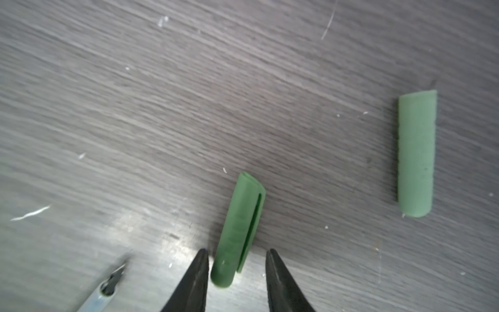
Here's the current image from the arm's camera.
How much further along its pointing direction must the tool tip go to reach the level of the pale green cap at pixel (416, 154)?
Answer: approx. 0.6 inches
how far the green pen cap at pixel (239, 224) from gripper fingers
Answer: approx. 0.8 inches
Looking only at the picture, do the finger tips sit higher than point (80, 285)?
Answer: yes
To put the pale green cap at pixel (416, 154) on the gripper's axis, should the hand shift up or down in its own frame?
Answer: up
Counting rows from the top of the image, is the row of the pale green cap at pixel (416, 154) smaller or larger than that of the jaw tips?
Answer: smaller
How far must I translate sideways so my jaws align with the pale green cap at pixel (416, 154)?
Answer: right by 3.5 inches
